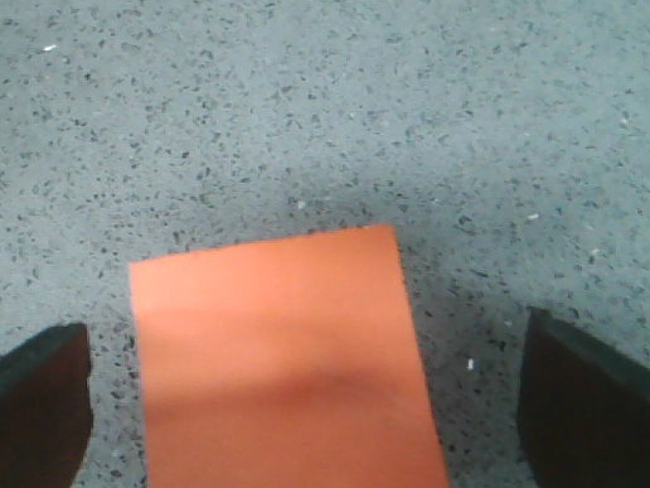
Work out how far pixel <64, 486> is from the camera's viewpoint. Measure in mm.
Pixel <64, 486> sits about 96 mm away.

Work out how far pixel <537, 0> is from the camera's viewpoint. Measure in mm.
Pixel <537, 0> sits about 232 mm away.

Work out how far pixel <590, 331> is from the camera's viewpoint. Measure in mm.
Pixel <590, 331> sits about 196 mm away.

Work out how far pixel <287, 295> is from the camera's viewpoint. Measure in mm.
Pixel <287, 295> sits about 134 mm away.

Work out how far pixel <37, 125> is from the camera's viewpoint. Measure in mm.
Pixel <37, 125> sits about 205 mm away.

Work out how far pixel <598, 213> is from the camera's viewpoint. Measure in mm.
Pixel <598, 213> sits about 208 mm away.

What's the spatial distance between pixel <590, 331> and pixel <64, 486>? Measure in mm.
About 158 mm apart.

